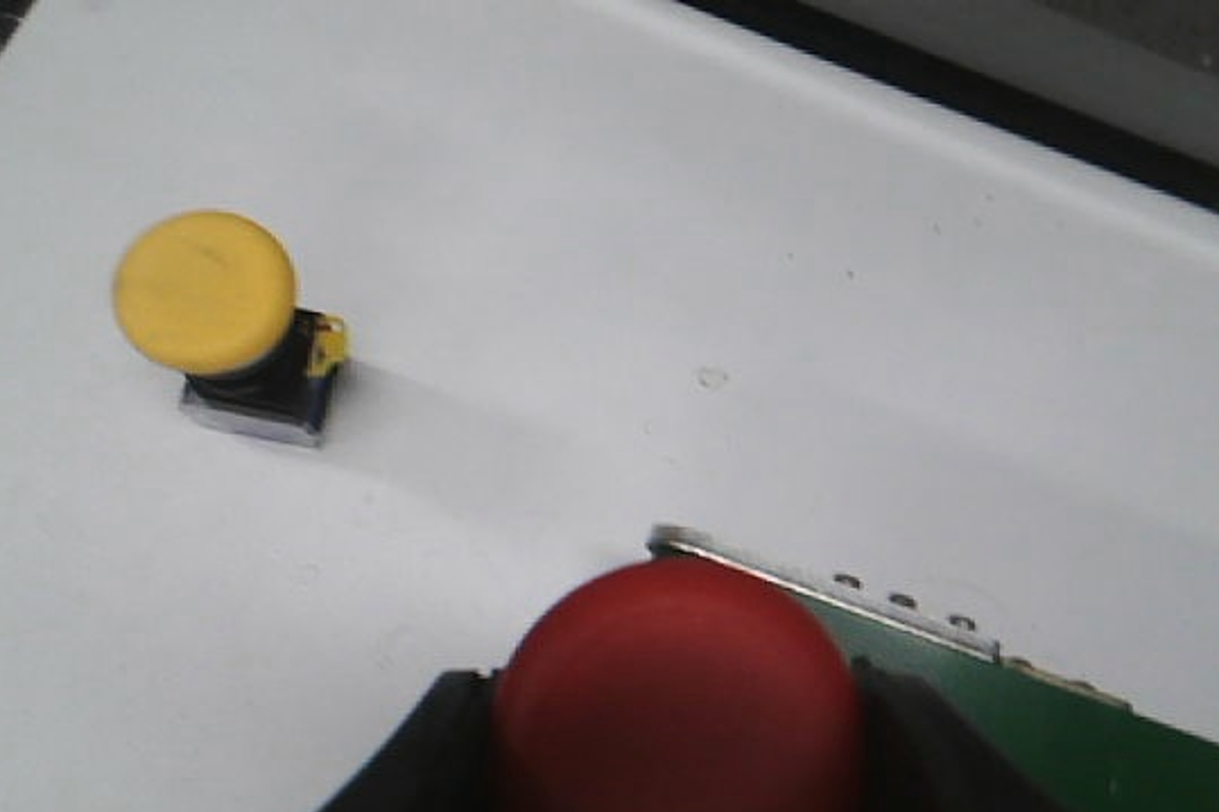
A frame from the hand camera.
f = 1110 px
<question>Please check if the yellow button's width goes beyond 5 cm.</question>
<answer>No.</answer>
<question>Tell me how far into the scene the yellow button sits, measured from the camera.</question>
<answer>24.0 cm.</answer>
